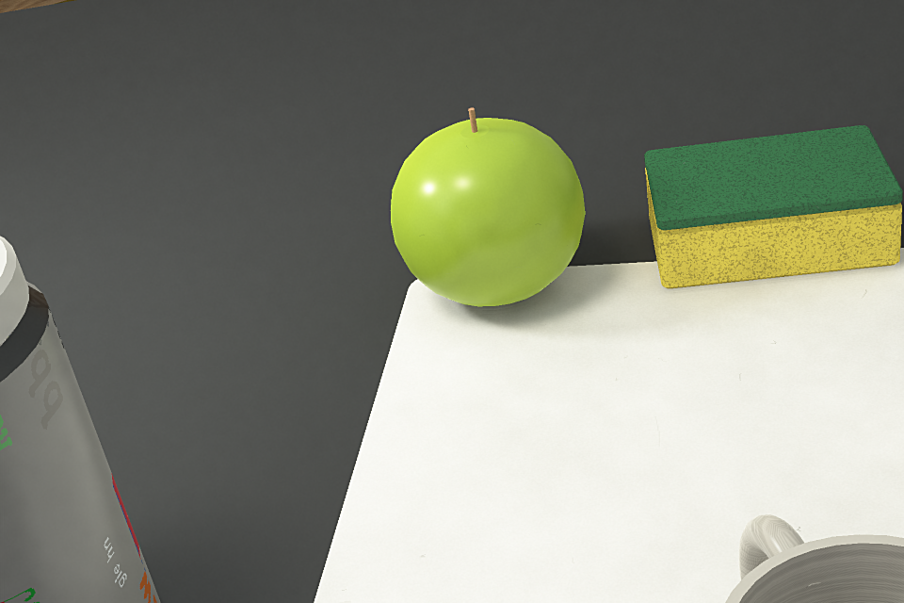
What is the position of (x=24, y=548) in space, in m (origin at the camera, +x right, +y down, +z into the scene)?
(-0.119, 0.069, 0.365)

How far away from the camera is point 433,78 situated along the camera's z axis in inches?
31.67

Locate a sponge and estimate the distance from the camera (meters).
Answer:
(772, 207), 0.541 meters

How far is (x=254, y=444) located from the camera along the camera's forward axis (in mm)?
521

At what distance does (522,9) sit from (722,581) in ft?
1.785

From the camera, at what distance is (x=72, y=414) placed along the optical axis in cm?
37.7

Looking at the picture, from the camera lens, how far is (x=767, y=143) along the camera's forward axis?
1.928ft

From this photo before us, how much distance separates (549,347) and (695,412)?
0.075 meters

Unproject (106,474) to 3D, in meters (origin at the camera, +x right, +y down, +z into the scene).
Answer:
(-0.106, 0.053, 0.400)

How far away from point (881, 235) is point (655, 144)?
0.547ft

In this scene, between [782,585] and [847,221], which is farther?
[847,221]

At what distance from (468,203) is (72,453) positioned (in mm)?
209

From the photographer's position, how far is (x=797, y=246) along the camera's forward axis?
55.0 centimetres

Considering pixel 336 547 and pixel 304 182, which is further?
pixel 304 182

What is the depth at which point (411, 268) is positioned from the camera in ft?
1.842

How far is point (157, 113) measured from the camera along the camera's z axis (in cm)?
82.4

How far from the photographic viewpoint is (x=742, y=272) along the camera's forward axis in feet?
1.832

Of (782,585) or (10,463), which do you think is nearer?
(782,585)
